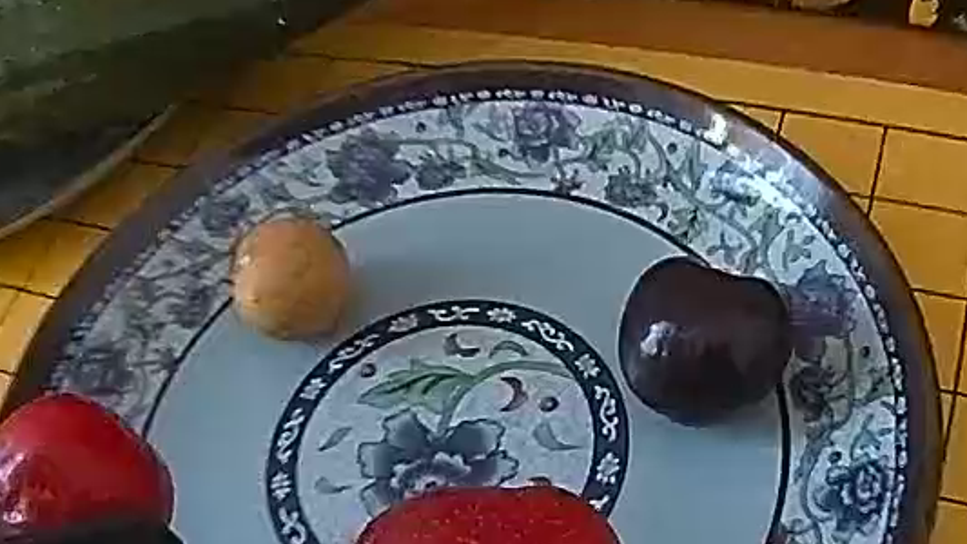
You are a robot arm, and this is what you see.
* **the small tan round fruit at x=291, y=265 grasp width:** 0.9 in
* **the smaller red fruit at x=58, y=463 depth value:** 6.1 in
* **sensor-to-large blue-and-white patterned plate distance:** 9.3 in
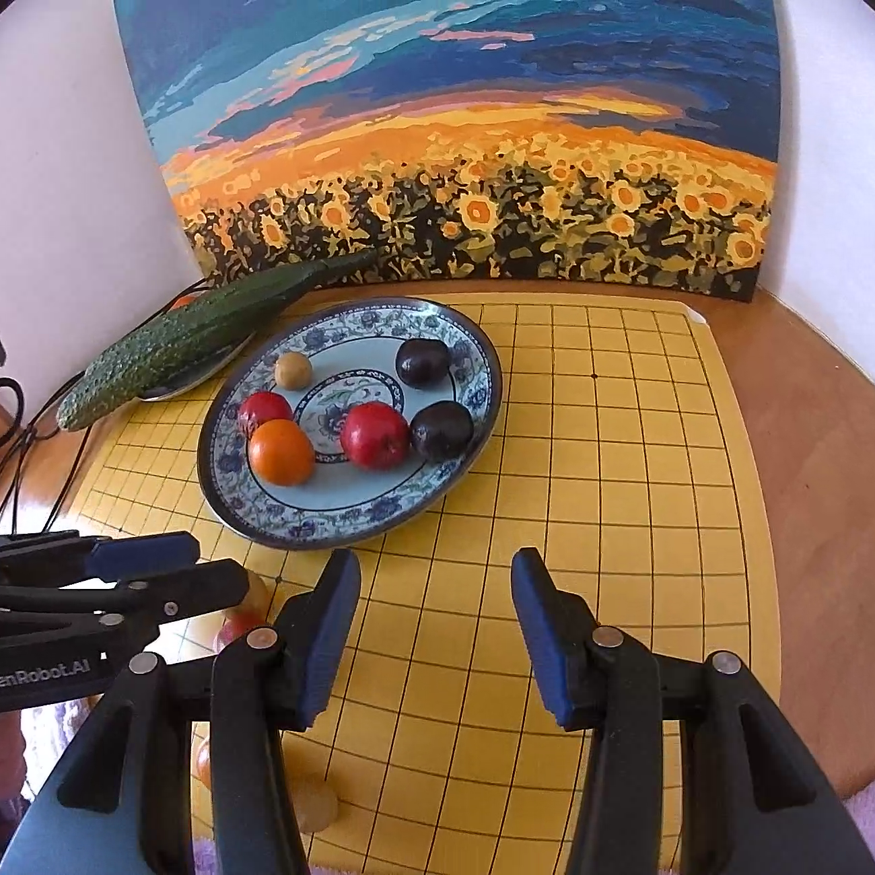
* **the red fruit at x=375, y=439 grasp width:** 1.2 in
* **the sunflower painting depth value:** 7.6 in
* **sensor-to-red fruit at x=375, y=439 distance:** 7.0 in
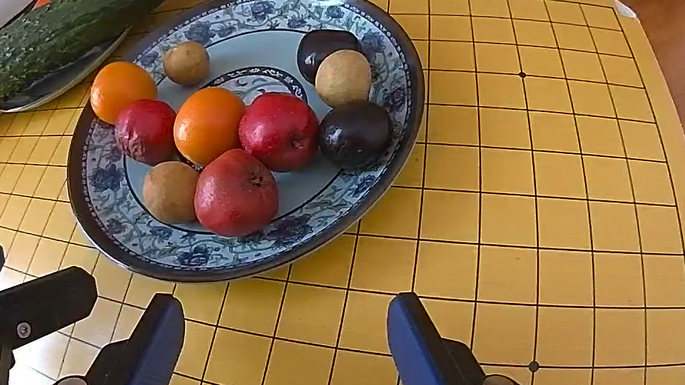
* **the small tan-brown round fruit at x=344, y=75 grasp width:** 0.9 in
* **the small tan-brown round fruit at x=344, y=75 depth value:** 6.6 in
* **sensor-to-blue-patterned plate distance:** 9.4 in
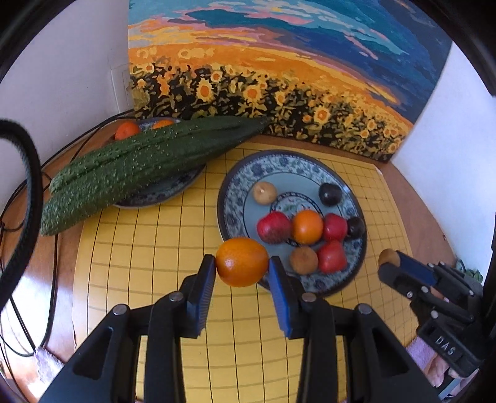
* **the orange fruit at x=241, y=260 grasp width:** 1.3 in
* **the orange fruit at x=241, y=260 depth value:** 4.3 in
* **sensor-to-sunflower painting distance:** 7.1 in
